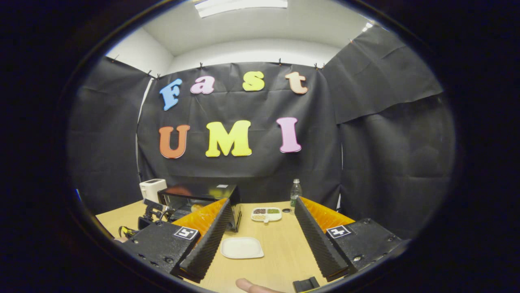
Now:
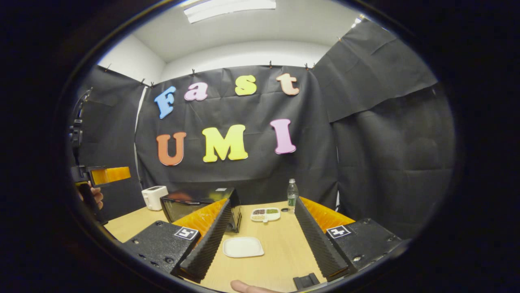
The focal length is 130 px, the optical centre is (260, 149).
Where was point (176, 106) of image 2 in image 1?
[182, 98]
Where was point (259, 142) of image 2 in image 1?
[264, 139]
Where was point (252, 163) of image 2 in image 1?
[256, 160]
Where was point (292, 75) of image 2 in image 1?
[301, 73]
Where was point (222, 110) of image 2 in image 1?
[228, 105]
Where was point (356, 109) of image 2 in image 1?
[364, 112]
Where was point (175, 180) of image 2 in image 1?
[175, 174]
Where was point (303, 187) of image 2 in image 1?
[305, 188]
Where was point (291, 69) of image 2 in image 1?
[300, 68]
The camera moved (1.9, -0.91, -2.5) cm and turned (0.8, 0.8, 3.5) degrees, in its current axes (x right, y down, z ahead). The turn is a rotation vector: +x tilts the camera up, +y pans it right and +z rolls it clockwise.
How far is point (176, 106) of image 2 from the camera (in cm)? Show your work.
Match in image 1: (182, 98)
Lens distortion: too large to triangulate
Depth by eye ≈ 97.1 cm
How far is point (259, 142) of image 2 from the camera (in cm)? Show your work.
Match in image 1: (264, 139)
Lens distortion: small
With the camera's turn undone = (264, 139) rotated by (-0.8, -0.8, -3.5) degrees = (262, 141)
Shift in x = 262 - 259 = 3 px, too small to triangulate
Depth by eye ≈ 100.0 cm
